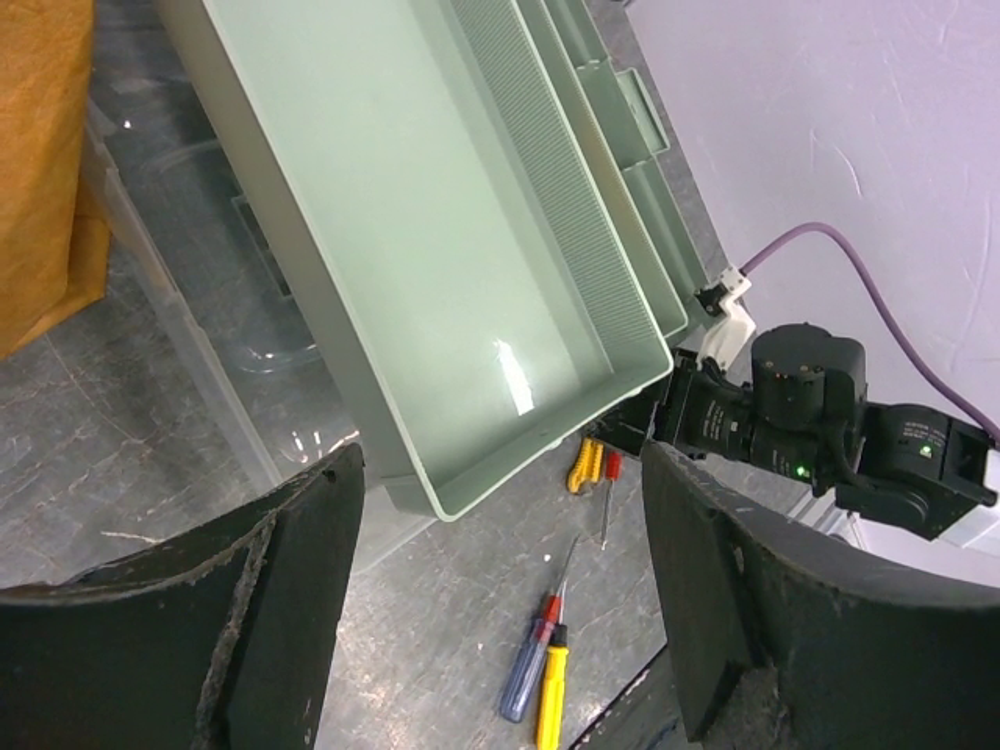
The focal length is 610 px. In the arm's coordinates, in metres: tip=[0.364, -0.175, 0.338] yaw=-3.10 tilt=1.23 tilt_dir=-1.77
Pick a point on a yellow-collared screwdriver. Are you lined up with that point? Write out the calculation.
Yellow-collared screwdriver: at (553, 688)
Where the gripper would land if it went straight down: (233, 522)
Error right in the picture ≈ 0.265 m
Error up in the picture ≈ -0.129 m
Picture right, in the arm's axes = (cos(yaw), sin(yaw)) = (cos(-3.10), sin(-3.10)) = (-0.999, -0.042)
Picture up, in the arm's axes = (-sin(yaw), cos(yaw)) = (0.042, -0.999)
Move = error right · picture right + error up · picture up = 0.265 · (-0.999, -0.042) + (-0.129) · (0.042, -0.999) = (-0.270, 0.118) m
Target = tip + move = (0.364, -0.175) + (-0.270, 0.118) = (0.094, -0.057) m
Distance to move = √((-0.270)² + 0.118²) = 0.295 m
Lined up (within 0.02 m)? 0.295 ≥ 0.02, so no
